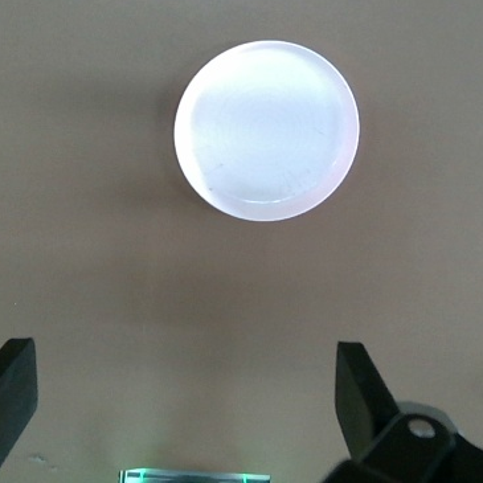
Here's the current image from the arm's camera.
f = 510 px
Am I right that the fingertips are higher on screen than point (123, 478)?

yes

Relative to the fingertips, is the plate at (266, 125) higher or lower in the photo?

higher

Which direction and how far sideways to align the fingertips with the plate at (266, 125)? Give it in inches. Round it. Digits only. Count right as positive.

2

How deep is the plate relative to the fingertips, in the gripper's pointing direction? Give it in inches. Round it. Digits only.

14

